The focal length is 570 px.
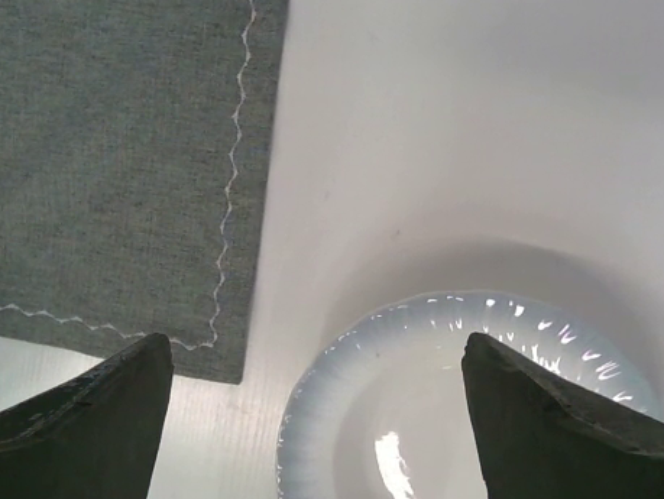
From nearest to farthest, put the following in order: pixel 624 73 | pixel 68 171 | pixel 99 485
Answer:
pixel 99 485 < pixel 624 73 < pixel 68 171

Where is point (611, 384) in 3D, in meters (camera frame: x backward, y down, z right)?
(-0.303, 0.073, 0.151)

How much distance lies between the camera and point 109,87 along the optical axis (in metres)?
0.346

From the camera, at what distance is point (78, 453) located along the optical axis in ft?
0.293

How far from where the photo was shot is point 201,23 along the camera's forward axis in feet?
1.099

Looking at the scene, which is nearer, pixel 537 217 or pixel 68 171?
pixel 537 217

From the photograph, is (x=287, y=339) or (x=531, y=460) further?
(x=287, y=339)

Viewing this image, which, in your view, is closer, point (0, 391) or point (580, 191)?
point (580, 191)

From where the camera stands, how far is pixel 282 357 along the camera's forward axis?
0.346m

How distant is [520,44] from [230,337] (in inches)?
9.34

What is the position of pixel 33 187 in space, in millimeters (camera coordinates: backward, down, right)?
(-358, -40, -190)

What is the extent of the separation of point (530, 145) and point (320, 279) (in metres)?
0.141

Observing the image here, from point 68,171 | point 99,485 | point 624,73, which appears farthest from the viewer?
point 68,171

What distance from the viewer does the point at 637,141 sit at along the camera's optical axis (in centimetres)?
30.9

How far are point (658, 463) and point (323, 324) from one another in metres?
0.278

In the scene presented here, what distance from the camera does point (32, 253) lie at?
362 millimetres

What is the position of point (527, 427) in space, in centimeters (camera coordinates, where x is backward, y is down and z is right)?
(-10.3, 3.3, 3.6)

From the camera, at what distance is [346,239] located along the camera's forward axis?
0.335 meters

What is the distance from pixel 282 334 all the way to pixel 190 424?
0.088m

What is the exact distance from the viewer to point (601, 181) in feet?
1.028

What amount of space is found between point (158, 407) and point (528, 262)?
24.4 cm

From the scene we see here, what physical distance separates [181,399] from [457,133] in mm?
236

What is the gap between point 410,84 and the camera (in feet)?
1.060
